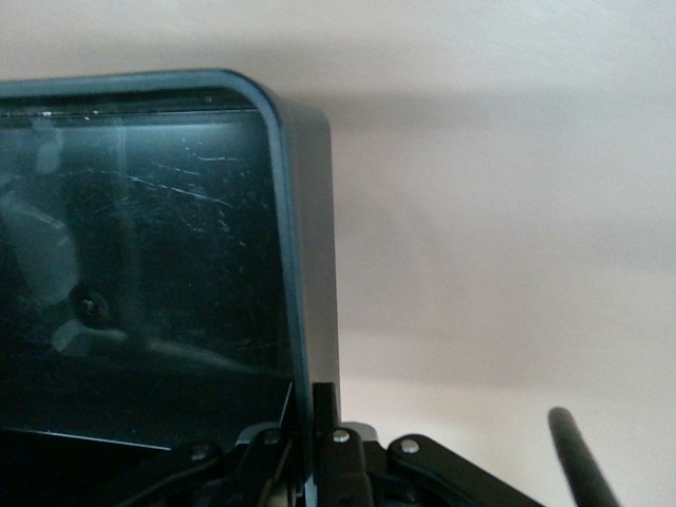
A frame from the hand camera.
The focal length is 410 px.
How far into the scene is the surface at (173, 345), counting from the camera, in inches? 8.8 in.
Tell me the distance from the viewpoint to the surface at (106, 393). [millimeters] 240 mm.
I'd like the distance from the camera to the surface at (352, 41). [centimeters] 27.2 cm.
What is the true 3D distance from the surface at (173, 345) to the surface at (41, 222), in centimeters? 9.2 cm.
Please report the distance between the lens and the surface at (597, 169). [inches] 11.2 in.
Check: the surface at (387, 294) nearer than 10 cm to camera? No.
